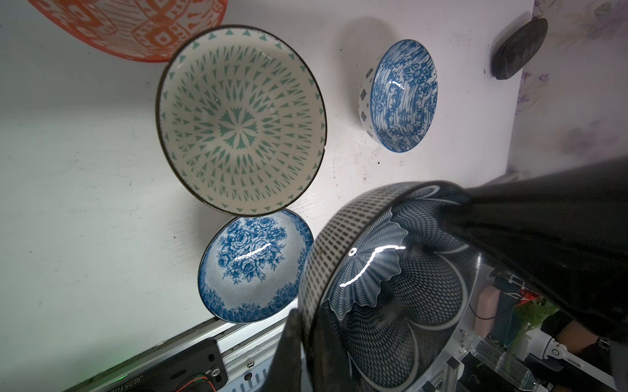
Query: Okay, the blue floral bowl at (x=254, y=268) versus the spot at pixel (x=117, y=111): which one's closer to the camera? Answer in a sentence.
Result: The nearer one is the spot at pixel (x=117, y=111).
